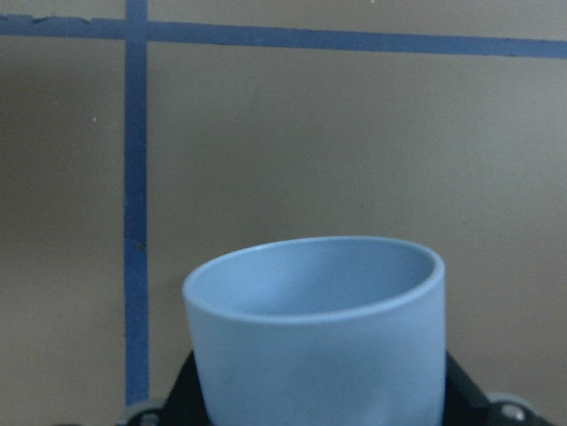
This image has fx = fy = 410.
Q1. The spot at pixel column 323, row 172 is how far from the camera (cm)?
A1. 19.5 centimetres

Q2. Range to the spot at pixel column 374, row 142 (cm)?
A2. 19.9 centimetres

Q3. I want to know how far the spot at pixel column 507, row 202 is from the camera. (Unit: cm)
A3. 20.6 centimetres

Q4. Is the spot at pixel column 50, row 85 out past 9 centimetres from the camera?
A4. yes

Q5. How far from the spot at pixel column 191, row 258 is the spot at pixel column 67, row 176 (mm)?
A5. 64 millimetres

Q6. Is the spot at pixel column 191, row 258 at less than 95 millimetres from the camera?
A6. no

